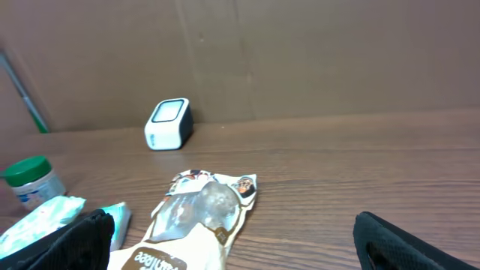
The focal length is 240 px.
What's the left-right separation from the fingertips to the tan packet? Tell me briefly.
Answer: Around 5 cm to the left.
how far do I still have to push forward to be even with the tan packet
Tell me briefly.
Answer: 19 cm from the fingertips.
